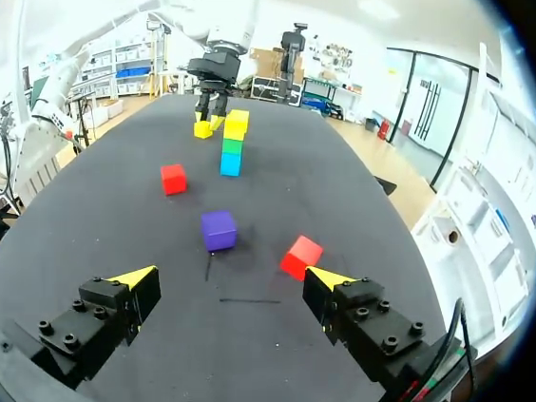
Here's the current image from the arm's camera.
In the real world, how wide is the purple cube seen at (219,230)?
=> About 3.3 cm
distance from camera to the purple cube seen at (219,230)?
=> About 19.6 cm
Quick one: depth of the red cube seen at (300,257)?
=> About 17.9 cm
